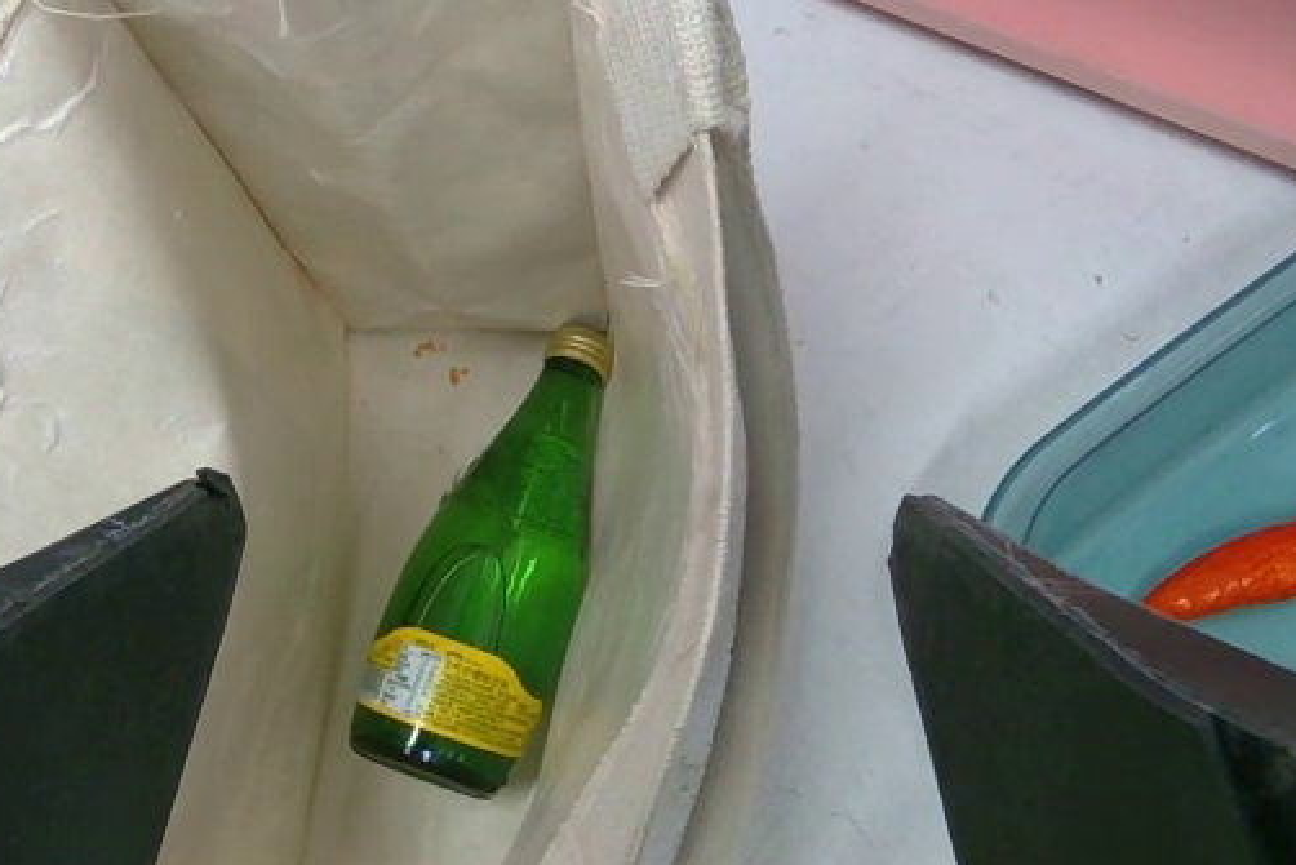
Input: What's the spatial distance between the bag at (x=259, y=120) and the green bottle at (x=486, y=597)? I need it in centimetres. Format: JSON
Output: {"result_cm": 18.4}
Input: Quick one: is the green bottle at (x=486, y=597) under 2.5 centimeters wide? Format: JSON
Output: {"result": false}
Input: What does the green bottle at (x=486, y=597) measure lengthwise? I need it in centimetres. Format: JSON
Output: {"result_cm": 18.8}
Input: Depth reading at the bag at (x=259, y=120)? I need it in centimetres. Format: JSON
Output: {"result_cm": 32.9}
